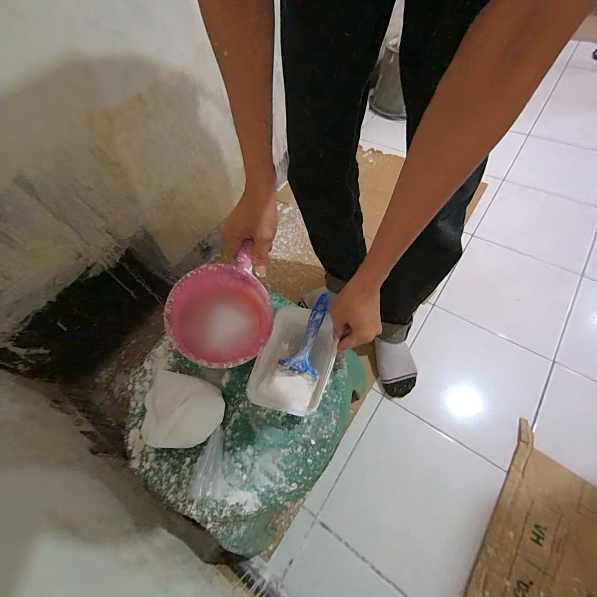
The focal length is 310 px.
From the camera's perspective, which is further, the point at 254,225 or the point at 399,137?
the point at 399,137

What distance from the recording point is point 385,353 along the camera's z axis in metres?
0.789

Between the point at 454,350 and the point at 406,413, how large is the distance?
249 millimetres

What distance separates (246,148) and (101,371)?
2.505 ft

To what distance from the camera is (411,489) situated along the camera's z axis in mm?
660

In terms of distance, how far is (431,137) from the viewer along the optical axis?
30.5 cm

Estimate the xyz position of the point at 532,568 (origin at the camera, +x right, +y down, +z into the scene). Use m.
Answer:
(0.424, 0.490, 0.554)

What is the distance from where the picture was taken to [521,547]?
57.0 centimetres

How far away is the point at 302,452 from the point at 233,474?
0.357ft

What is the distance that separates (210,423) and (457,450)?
1.818ft

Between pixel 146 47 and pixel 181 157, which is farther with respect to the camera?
pixel 181 157

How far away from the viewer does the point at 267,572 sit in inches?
23.95

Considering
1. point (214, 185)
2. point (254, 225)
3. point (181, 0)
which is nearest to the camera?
point (254, 225)

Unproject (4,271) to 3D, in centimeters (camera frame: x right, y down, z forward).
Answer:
(-55.2, -5.1, 57.2)

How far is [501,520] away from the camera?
1.965 feet

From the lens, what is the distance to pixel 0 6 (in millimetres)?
424

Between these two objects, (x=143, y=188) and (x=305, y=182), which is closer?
(x=305, y=182)

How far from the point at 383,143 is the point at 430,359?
34.31 inches

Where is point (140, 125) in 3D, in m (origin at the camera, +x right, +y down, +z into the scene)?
(-0.340, -0.374, 0.658)

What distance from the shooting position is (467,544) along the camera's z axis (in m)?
0.592

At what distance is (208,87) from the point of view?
0.737 meters

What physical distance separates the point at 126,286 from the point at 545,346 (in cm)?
109.5

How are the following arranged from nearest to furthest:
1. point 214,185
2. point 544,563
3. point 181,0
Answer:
point 544,563 < point 181,0 < point 214,185
